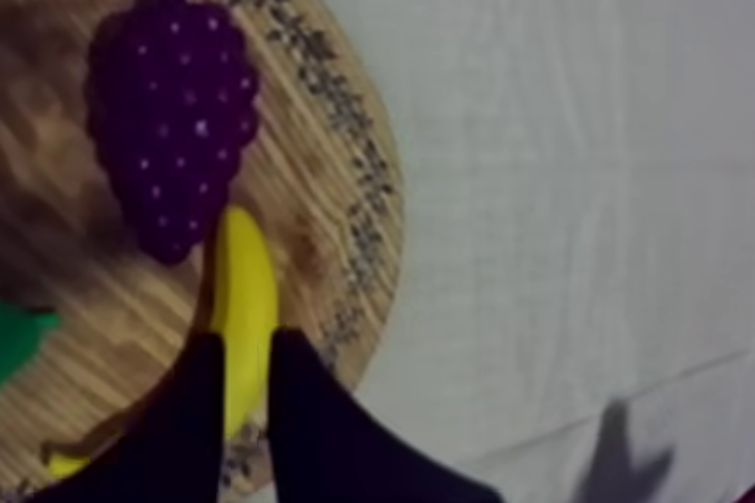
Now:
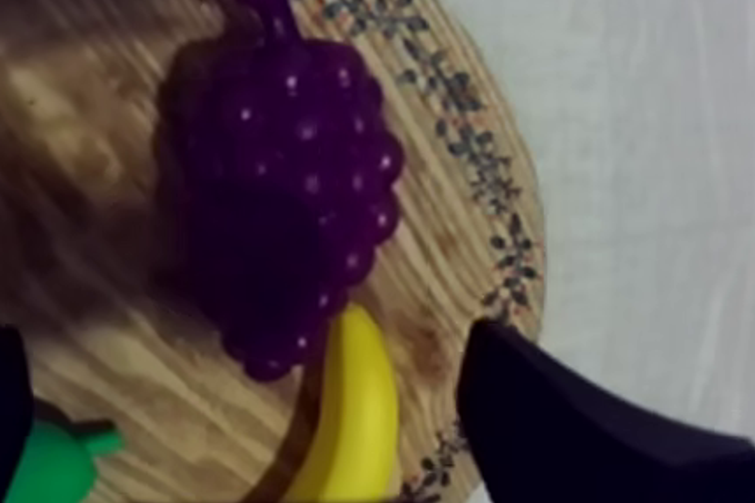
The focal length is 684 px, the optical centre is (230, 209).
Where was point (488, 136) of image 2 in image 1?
[342, 78]
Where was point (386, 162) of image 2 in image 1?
[245, 83]
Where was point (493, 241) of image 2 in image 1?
[353, 162]
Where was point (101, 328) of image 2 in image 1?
[45, 229]
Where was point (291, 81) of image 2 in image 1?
[174, 27]
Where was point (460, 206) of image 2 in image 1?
[322, 134]
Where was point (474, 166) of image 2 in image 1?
[331, 102]
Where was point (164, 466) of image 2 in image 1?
[95, 348]
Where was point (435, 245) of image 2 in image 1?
[304, 165]
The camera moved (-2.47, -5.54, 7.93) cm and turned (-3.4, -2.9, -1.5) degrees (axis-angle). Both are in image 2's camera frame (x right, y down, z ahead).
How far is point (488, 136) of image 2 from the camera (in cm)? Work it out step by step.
Same point in image 1: (342, 78)
Lens distortion: too large to triangulate
Depth by eye ≈ 25.4 cm
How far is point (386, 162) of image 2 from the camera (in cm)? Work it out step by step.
Same point in image 1: (245, 83)
Lens distortion: small
With the camera's turn undone = (245, 83) rotated by (3.4, 2.9, 1.5) degrees = (284, 41)
Disparity in y = 41 − 162 = -121 px
Pixels from centre = 41 − 209 = -168 px
Depth = (focal length × move down − pixels from centre × move ahead) ÷ disparity = (684 × (-5.54) − (-168) × 7.93) ÷ (-121) = (-3789.36 − (-1332.24)) ÷ (-121) = -2457.12 ÷ (-121) = 20.3 cm
